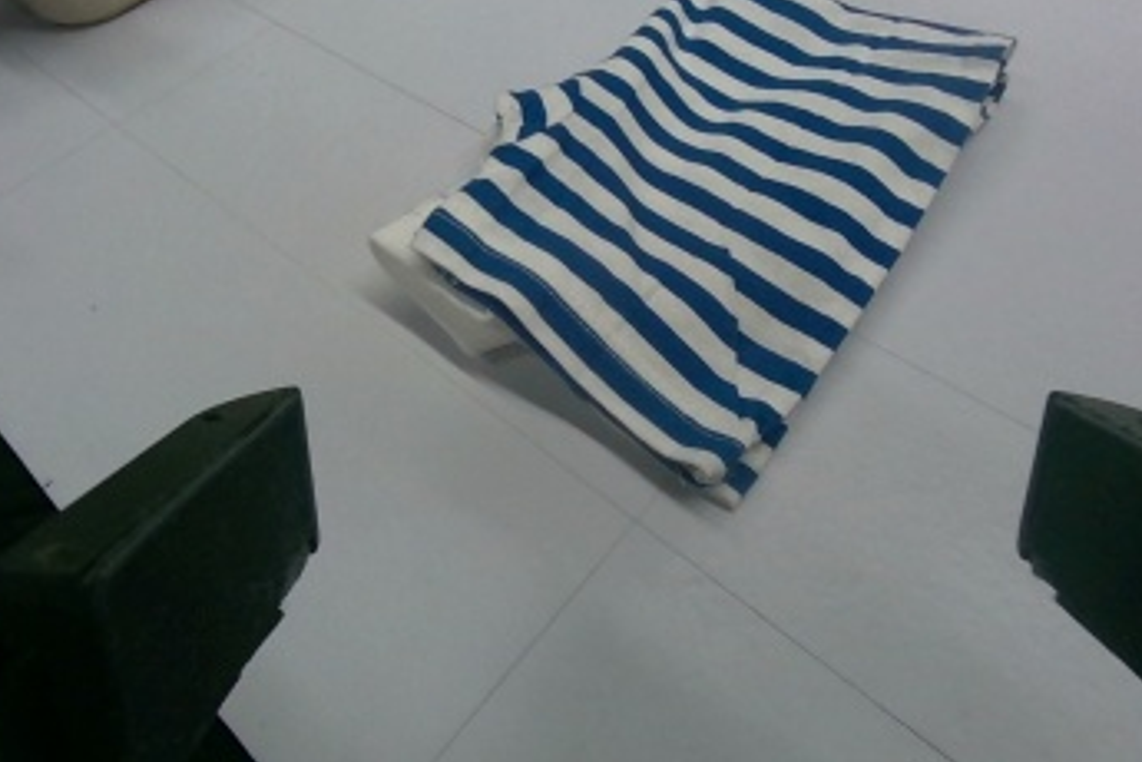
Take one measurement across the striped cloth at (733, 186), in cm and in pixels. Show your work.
Physical size ≈ 13.5 cm
Edges: (566, 79), (881, 281)
Size in pixels = √((881 - 566)² + (281 - 79)²) = 374 px
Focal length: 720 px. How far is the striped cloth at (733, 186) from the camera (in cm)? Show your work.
Depth = focal length · physical size / size in pixels = 720 · 13.5 / 374 = 26.0 cm
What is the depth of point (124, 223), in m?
0.290
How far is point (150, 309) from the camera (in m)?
0.264
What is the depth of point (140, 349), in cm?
25.4
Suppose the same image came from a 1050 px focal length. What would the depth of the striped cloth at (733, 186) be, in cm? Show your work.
Depth = focal length · physical size / size in pixels = 1050 · 13.5 / 374 = 37.9 cm
